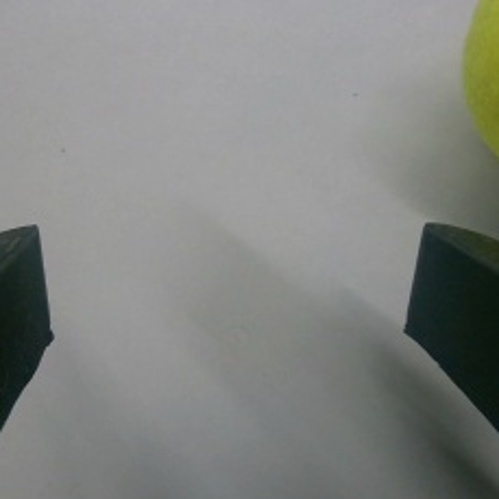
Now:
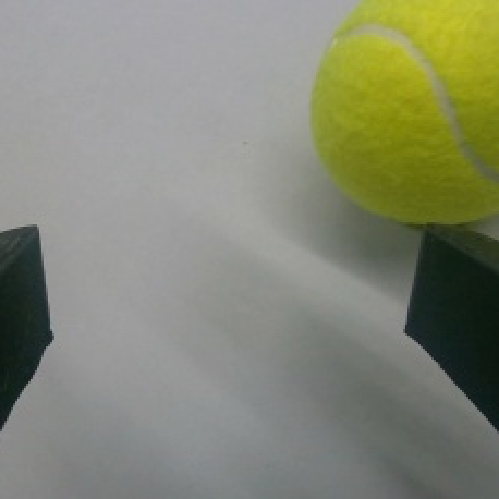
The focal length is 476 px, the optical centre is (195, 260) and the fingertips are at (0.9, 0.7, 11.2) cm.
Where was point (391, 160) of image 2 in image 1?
out of view
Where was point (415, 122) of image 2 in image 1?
out of view
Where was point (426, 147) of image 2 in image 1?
out of view
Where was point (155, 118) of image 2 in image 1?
[250, 63]
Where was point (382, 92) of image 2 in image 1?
out of view
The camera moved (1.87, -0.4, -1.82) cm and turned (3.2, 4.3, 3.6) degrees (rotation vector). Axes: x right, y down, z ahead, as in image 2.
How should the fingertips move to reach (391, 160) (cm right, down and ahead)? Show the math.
In image 1: out of view, so can't triangulate
Depth by eye ≈ 11.0 cm
Right of the camera = (x - centre x) × depth / focal length = (391 - 195) × 11.0 / 476 = 4.5 cm
Down from the camera = (y - centre y) × depth / focal length = (160 - 260) × 11.0 / 476 = -2.3 cm
From the fingertips = (right, down, depth) - fingertips = (4.5, -2.3, 11.0) - (0.9, 0.7, 11.2) = (3.6, -3.0, -0.2) cm
Would closing now pinch that exact spot? no
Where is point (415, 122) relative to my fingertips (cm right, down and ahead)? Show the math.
In image 1: out of view, so can't triangulate
Depth by eye ≈ 10.4 cm
Right of the camera = (x - centre x) × depth / focal length = (415 - 195) × 10.4 / 476 = 4.8 cm
Down from the camera = (y - centre y) × depth / focal length = (122 - 260) × 10.4 / 476 = -3.0 cm
From the fingertips = (right, down, depth) - fingertips = (4.8, -3.0, 10.4) - (0.9, 0.7, 11.2) = (3.9, -3.7, -0.8) cm
Would closing now pinch that exact spot? no
